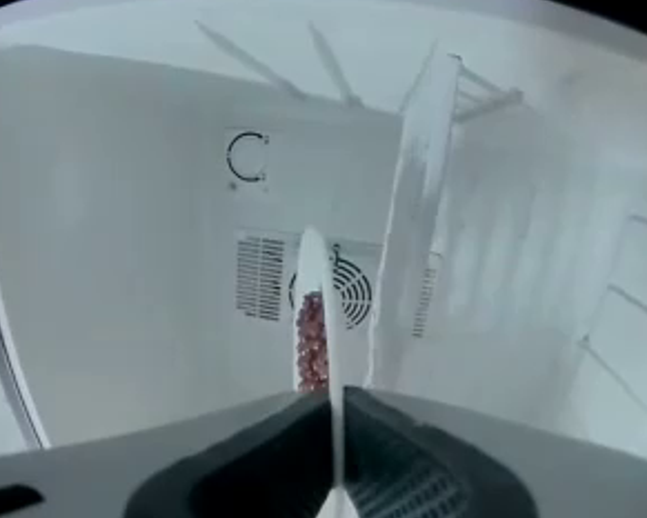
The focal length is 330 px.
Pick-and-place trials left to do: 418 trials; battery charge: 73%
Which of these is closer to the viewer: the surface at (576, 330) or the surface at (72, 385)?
The surface at (72, 385) is in front.
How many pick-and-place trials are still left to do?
There are 418 trials left to do.
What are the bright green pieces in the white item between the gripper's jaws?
They're reddish, not green.
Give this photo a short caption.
Gripper reaching into a white, vented compartment
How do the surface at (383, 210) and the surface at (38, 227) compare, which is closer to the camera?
Pretty sure it's the surface at (38, 227).
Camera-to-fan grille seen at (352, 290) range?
That's 30.7 centimetres.
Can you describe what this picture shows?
A dark-jawed gripper holds a thin white item with small reddish pieces in it, inside a pale compartment that looks like a fridge or freezer, with vents and a round grille on the back wall.
